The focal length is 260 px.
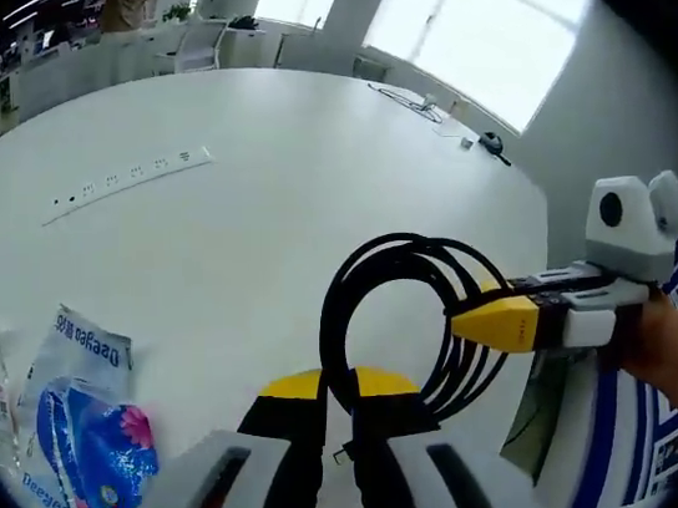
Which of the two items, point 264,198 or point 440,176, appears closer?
point 264,198

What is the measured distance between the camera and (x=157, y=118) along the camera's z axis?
0.391 m

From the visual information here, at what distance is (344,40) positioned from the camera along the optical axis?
212.4 cm

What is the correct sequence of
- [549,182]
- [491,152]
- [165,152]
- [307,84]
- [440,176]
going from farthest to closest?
[549,182] > [491,152] > [307,84] > [440,176] > [165,152]

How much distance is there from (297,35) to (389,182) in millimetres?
2983

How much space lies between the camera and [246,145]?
0.411 meters

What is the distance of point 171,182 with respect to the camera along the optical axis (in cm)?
30.1

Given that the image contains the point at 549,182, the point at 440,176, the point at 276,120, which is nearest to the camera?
the point at 276,120

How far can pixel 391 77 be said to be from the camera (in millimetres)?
2050

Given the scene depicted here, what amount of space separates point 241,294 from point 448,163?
700 millimetres

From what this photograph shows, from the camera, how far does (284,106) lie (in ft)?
1.916

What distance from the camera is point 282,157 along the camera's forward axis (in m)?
0.419

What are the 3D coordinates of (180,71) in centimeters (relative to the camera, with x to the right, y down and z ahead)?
(-133.5, -153.3, 149.5)

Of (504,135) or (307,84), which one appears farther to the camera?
(504,135)

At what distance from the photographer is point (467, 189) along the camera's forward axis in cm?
63.0

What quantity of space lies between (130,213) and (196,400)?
23.5cm

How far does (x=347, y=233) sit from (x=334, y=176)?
133 millimetres

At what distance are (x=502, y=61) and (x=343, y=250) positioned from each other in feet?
7.408

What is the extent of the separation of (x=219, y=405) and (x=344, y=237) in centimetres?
24.8

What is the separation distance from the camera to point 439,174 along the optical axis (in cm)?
61.2

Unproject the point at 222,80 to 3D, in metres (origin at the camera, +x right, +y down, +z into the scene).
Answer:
(-0.361, -0.538, 0.623)

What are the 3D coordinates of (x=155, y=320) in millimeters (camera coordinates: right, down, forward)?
(-168, 61, 191)

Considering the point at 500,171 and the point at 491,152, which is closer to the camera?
the point at 500,171
